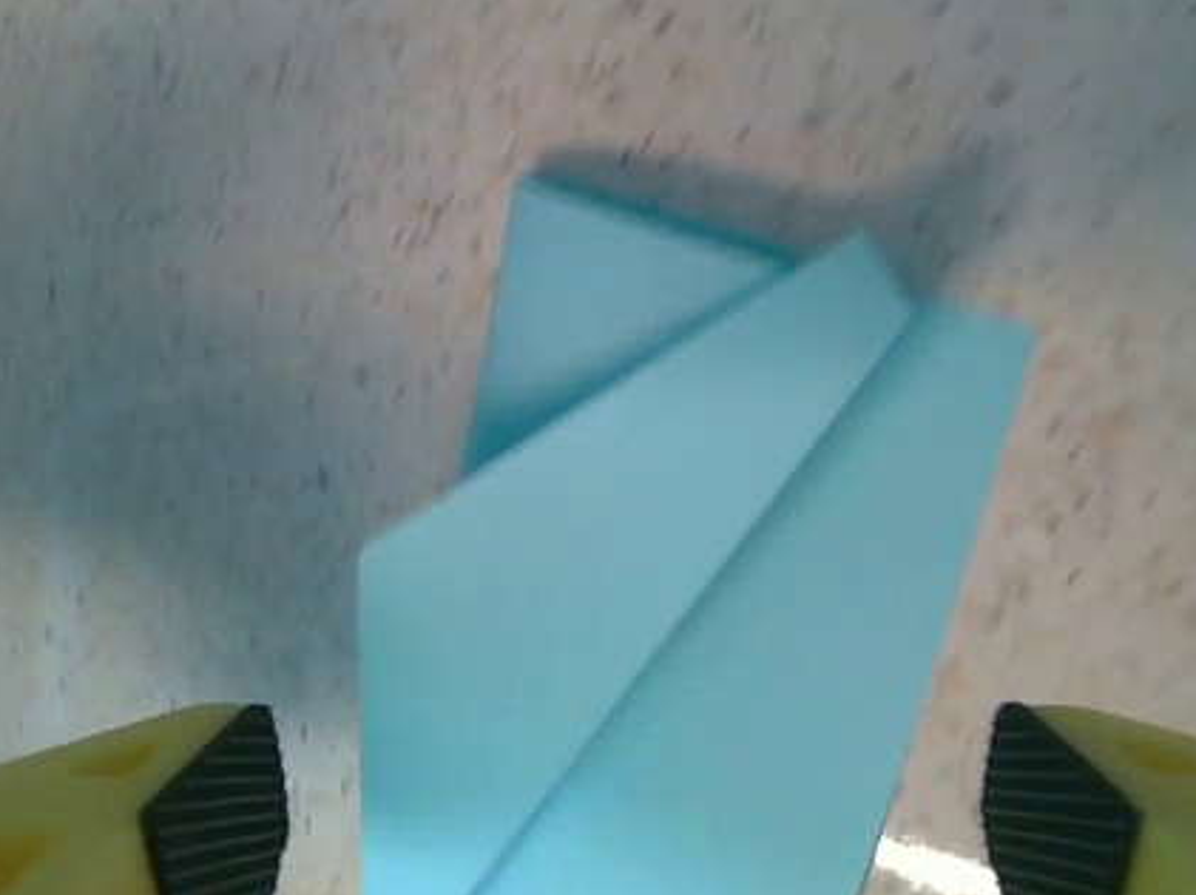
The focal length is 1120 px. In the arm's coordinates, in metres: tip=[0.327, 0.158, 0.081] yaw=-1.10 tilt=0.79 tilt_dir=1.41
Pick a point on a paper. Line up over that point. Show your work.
Paper: at (649, 649)
Spot straight below the gripper: (977, 587)
Gap right in the image ≈ -0.052 m
Gap up in the image ≈ -0.016 m
Image right, in the arm's axes = (cos(yaw), sin(yaw)) = (cos(-1.10), sin(-1.10)) = (0.454, -0.891)
Image up, in the arm's axes = (-sin(yaw), cos(yaw)) = (0.891, 0.454)
Move = gap right × image right + gap up × image up = -0.052 × (0.454, -0.891) + (-0.016) × (0.891, 0.454) = (-0.038, 0.039) m
Target = tip + move = (0.327, 0.158) + (-0.038, 0.039) = (0.289, 0.197) m
Length of the move = √((-0.038)² + 0.039²) = 0.054 m
Lined up already (within 0.02 m)? 0.054 ≥ 0.02, so no
